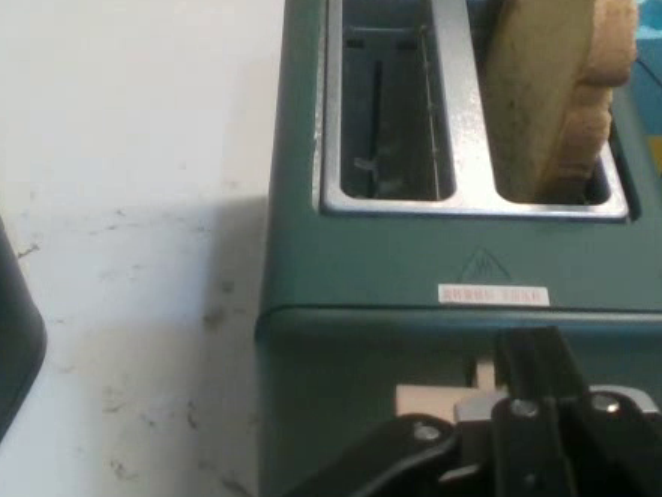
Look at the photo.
- Can you tell how far the surface at (460, 92) is from the camera, in millimeters? Number only.
= 300
- Can you tell how far the surface at (326, 87) is from the camera, in millimeters? Number only.
= 300
- Can you tell how far the surface at (23, 32) is from the camera, in millimeters? Number only.
= 594
- Can you tell how far the surface at (236, 301) is from the camera, in millimeters? Number only.
= 443
- Can you tell how far the surface at (341, 210) is from the camera, in millimeters? Number only.
= 260
- Can you tell how far the surface at (32, 240) is from the camera, in millimeters? Number only.
= 467
- What depth does the camera see the surface at (113, 284) at, in millimeters? Number only.
= 449
